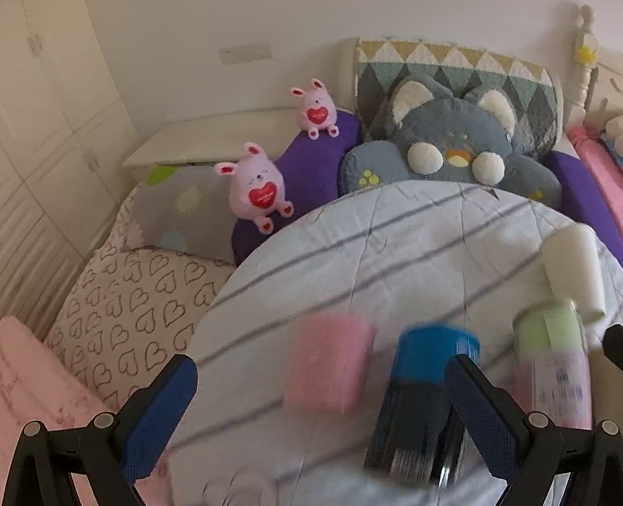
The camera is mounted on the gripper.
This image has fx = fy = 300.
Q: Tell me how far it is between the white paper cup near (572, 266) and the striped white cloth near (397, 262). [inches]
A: around 7.3 in
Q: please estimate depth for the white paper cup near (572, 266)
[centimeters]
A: around 19.9 cm
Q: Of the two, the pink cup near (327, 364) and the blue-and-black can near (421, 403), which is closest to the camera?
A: the blue-and-black can
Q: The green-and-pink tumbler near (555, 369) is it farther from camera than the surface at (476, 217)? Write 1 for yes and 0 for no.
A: 0
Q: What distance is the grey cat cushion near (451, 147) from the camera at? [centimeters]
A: around 70.5 cm
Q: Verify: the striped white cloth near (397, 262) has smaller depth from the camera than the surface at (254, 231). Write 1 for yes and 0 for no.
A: 1
